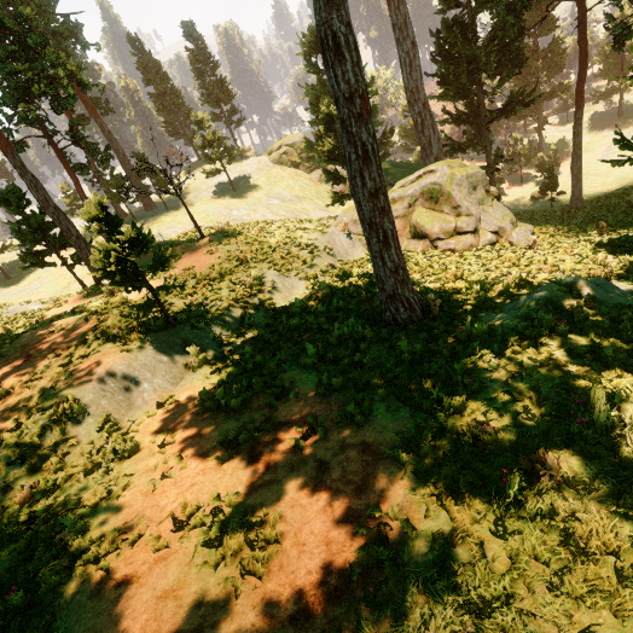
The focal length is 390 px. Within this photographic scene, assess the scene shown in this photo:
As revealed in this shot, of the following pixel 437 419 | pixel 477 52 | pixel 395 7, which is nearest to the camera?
pixel 437 419

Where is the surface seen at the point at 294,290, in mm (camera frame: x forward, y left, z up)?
(14041, 754, 915)

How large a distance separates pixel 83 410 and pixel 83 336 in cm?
331

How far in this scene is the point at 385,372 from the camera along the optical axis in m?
7.26

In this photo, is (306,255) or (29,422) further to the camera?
(306,255)

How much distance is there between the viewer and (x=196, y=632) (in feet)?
13.8

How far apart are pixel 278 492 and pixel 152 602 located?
1923 mm

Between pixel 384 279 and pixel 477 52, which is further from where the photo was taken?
pixel 477 52

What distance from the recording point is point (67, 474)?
25.3 feet

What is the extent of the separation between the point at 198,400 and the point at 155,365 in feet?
7.80

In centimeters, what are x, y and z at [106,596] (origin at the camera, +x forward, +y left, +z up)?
(506, 269, -362)

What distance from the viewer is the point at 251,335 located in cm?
1144

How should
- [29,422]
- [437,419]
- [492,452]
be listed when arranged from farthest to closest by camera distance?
[29,422] → [437,419] → [492,452]

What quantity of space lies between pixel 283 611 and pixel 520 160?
2254 inches

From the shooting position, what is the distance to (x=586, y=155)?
172 ft

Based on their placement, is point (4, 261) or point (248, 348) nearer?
point (248, 348)

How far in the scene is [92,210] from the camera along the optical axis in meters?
9.02

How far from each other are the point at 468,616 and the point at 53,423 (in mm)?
8884

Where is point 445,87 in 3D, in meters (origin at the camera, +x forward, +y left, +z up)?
(29.59, -9.94, 17.47)

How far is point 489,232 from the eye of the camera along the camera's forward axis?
16837 mm

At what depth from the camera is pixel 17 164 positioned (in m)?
17.3

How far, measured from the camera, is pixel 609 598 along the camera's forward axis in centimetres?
302

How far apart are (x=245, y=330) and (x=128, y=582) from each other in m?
7.27
